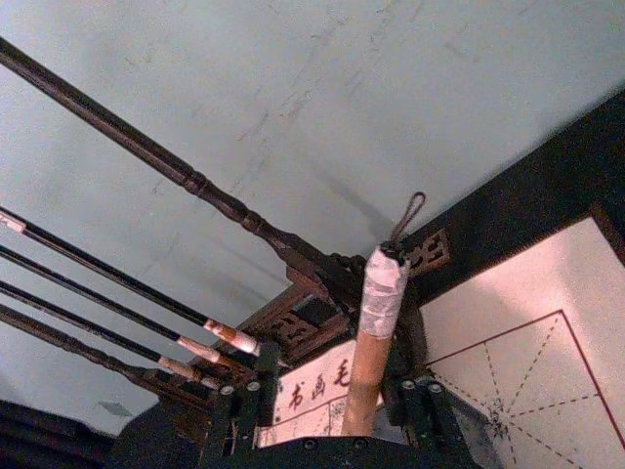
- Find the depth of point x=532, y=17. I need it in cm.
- 26 centimetres
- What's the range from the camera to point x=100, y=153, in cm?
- 36 centimetres
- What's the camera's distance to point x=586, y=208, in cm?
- 25 centimetres
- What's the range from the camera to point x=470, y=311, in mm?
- 275 millimetres
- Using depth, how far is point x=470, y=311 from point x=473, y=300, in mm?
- 8 millimetres
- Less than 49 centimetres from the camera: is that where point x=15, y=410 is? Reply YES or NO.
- NO
